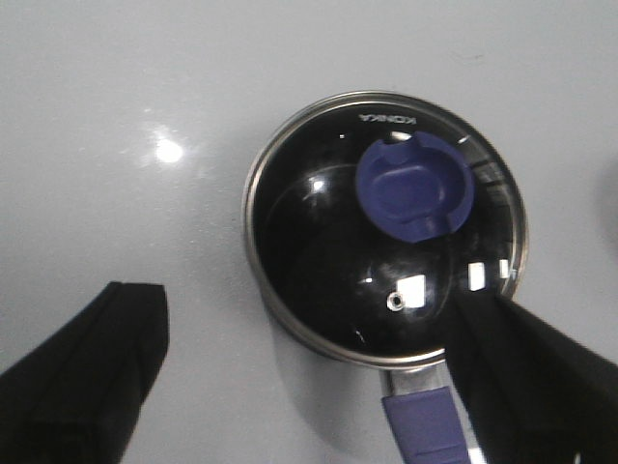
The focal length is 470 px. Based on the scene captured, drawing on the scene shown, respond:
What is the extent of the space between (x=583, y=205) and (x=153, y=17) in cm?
40.7

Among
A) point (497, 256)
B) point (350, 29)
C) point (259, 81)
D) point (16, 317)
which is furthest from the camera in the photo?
point (350, 29)

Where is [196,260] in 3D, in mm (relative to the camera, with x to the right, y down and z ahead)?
(-84, 37, 351)

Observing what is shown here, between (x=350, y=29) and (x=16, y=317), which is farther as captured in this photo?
(x=350, y=29)

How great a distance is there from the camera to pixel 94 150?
0.373m

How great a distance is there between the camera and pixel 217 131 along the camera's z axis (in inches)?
15.38

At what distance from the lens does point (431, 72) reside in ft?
1.428

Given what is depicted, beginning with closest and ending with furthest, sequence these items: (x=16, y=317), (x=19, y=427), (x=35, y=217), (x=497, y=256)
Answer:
1. (x=19, y=427)
2. (x=497, y=256)
3. (x=16, y=317)
4. (x=35, y=217)

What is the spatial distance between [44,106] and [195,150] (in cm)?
12.4

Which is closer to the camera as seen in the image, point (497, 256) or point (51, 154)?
point (497, 256)

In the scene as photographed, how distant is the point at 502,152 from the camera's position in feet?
1.356

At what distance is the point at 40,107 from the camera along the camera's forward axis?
380mm

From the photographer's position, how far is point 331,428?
322 mm

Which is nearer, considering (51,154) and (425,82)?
(51,154)

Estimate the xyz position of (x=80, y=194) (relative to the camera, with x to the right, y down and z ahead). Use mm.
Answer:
(-173, -12, 359)

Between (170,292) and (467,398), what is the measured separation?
0.928ft

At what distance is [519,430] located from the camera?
0.236 feet

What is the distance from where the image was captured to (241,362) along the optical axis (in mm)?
330

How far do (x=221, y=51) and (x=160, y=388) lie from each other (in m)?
0.278

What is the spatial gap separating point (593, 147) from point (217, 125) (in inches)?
13.04

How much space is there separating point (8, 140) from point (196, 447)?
267 mm

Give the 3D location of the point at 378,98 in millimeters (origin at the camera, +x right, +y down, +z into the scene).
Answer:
(45, -74, 314)

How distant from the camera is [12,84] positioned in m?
0.384
